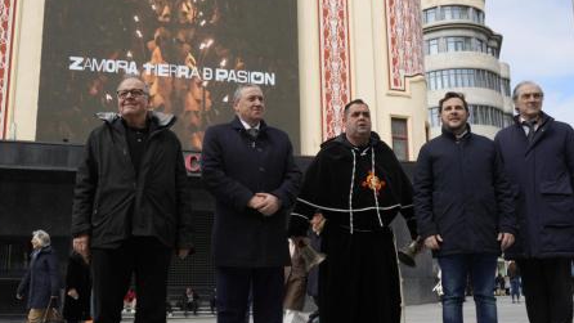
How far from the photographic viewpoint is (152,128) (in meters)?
4.84

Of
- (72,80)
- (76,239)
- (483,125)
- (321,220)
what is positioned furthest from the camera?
(483,125)

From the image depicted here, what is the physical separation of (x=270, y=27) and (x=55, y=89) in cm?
704

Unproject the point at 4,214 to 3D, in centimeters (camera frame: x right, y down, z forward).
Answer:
(-795, 149, 1814)

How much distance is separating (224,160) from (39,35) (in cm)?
1618

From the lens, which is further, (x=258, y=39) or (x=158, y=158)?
(x=258, y=39)

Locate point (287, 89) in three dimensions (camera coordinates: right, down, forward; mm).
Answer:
(14, -2302, 21087)

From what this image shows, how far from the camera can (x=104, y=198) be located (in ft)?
14.9

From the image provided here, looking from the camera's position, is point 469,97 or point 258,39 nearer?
point 258,39

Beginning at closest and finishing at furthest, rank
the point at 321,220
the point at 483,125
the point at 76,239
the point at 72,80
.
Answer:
the point at 76,239
the point at 321,220
the point at 72,80
the point at 483,125

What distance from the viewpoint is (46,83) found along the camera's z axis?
732 inches

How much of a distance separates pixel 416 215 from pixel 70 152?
13.3 metres

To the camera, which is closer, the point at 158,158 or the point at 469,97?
the point at 158,158

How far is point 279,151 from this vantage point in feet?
16.2

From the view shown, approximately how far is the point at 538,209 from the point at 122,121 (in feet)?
11.2

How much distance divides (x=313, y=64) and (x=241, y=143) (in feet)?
56.7

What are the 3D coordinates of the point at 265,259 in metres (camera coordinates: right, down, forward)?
(-0.15, 0.68, 4.60)

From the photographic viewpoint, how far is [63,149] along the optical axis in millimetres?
16879

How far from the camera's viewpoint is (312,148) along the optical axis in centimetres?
2123

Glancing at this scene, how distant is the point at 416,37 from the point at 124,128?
66.8ft

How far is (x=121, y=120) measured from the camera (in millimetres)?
4781

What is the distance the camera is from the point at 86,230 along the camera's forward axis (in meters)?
4.52

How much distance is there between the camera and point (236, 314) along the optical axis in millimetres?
4619
